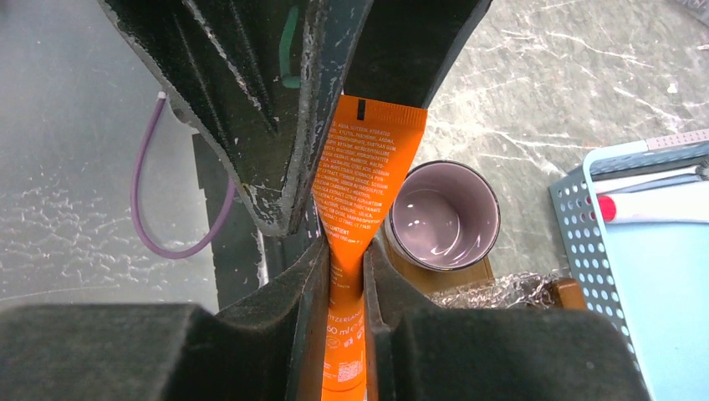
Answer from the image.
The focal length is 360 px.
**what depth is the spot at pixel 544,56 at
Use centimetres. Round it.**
Somewhere near 44 cm.

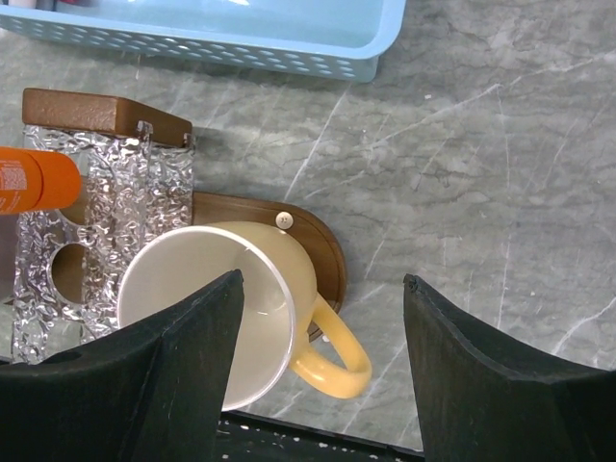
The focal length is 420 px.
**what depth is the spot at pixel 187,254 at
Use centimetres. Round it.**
Somewhere near 21 cm.

